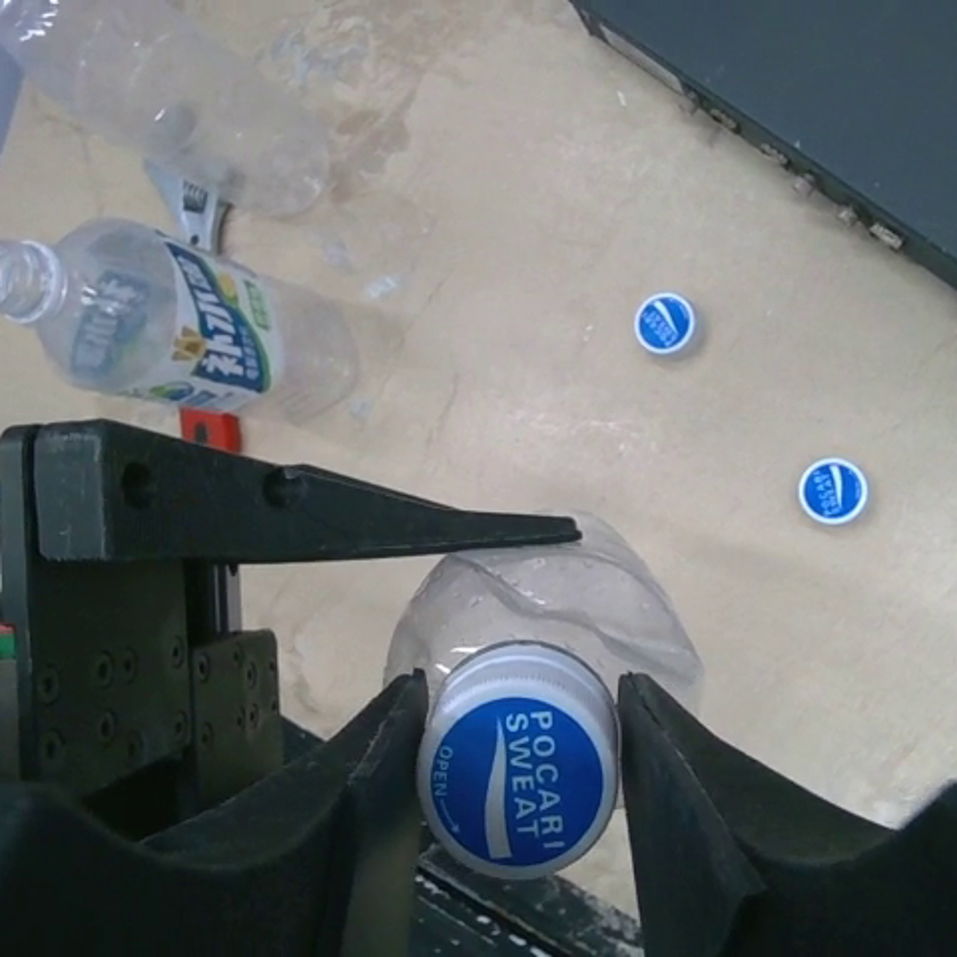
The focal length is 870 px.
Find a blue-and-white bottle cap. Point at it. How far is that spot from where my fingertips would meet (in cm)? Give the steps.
Where the fingertips would meet: at (524, 702), depth ≈ 14.6 cm
Blue-and-white bottle cap: at (830, 487), depth ≈ 38.1 cm
Forward = object depth − fingertip depth = 38.1 − 14.6 = 23.5 cm
Right of the fingertips ≈ 13.1 cm
Down from the fingertips ≈ -3.7 cm
Straight-line distance = √(forward² + right² + down²) = √(23.5² + 13.1² + (-3.7)²) = 27.2 cm
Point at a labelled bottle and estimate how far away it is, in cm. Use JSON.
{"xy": [513, 652], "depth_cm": 13.5}
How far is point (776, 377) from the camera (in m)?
0.405
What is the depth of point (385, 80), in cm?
48.3
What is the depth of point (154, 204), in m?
0.540
